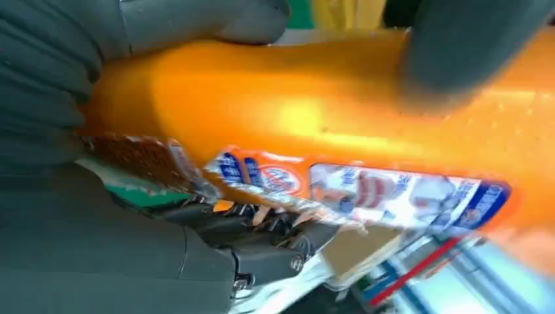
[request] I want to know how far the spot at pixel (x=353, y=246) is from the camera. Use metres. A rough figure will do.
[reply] 0.75
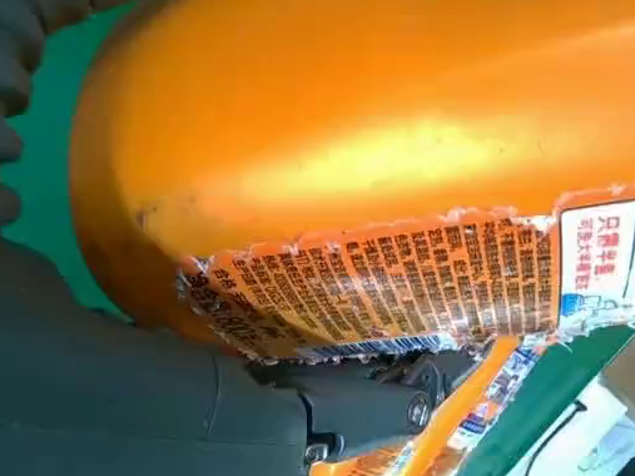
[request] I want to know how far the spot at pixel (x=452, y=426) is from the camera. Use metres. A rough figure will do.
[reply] 0.40
